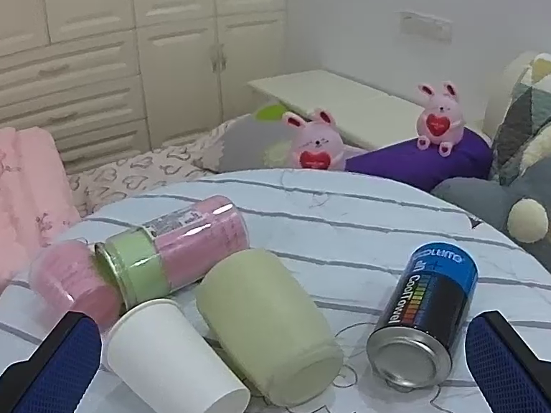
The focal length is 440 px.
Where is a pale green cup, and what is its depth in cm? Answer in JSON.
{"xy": [267, 328], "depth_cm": 28.6}
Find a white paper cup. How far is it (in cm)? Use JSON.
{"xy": [177, 368], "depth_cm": 25.5}
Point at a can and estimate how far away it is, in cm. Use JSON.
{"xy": [423, 315], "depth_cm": 28.5}
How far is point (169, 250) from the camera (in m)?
0.368
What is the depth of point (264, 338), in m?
0.281
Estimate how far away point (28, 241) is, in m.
0.817
